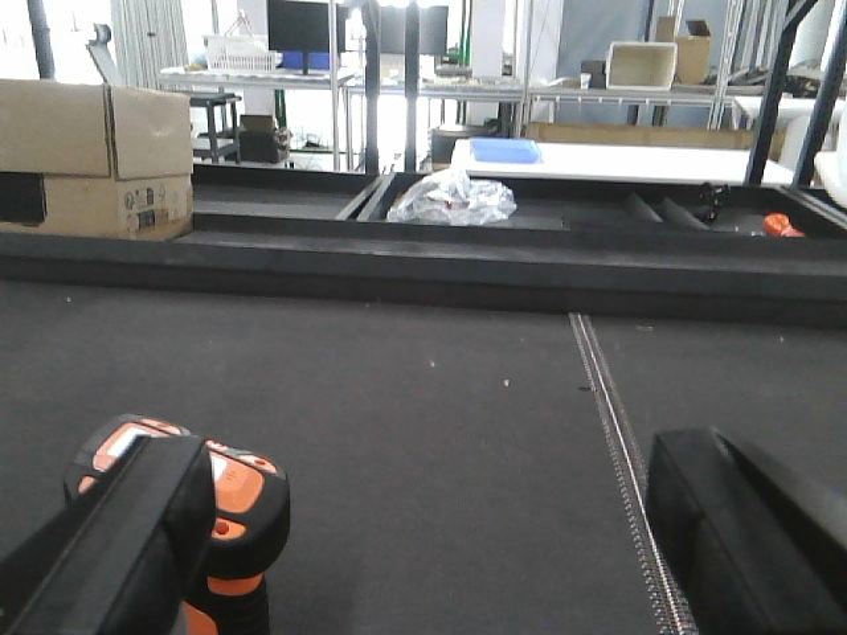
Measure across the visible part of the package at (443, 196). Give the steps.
Real size ≈ 27.0 cm
Opposite edges: (405, 194), (512, 200)
Size in pixels = √((512 − 405)² + (200 − 194)²) = 107 px
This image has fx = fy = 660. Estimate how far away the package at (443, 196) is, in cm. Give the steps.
Depth = focal length × real size ÷ size in pixels = 660 × 27.0 ÷ 107 = 166.5 cm
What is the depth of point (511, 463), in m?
0.622
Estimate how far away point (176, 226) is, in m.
1.163
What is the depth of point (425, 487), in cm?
58.8
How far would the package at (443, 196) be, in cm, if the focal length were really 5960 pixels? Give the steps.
Depth = focal length × real size ÷ size in pixels = 5960 × 27.0 ÷ 107 = 1503.9 cm
